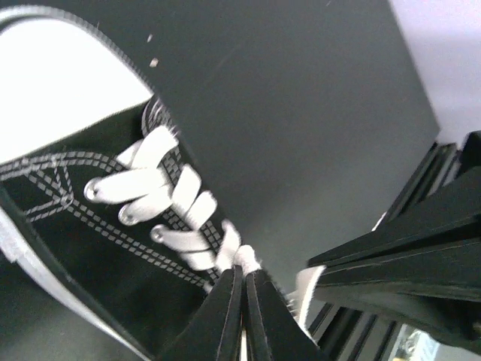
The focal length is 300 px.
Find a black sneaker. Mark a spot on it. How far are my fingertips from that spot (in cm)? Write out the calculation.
Where the fingertips would meet: pixel (242, 285), depth ≈ 9.6 cm
Black sneaker: pixel (113, 221), depth ≈ 12.5 cm
Ahead = object depth - fingertip depth = 12.5 - 9.6 = 2.9 cm
Right of the fingertips ≈ -5.5 cm
Down from the fingertips ≈ -1.7 cm
Distance = sqrt(ahead^2 + right^2 + down^2) = sqrt(2.9^2 + (-5.5)^2 + (-1.7)^2) = 6.4 cm
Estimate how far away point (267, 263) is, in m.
0.218
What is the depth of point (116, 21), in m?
0.181
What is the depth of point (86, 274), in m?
0.119
